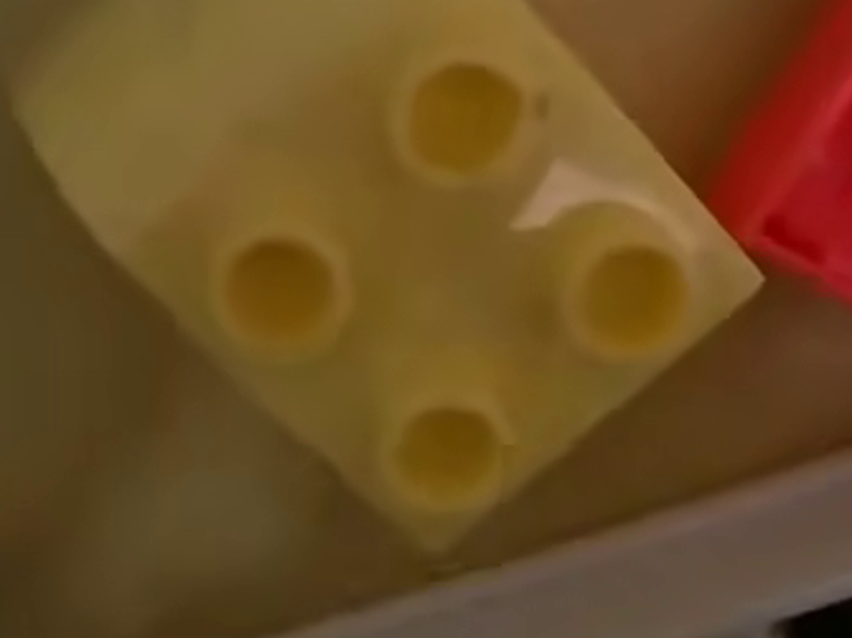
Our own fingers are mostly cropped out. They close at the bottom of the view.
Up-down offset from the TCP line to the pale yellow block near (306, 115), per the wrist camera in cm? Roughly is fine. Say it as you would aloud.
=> Up five centimetres
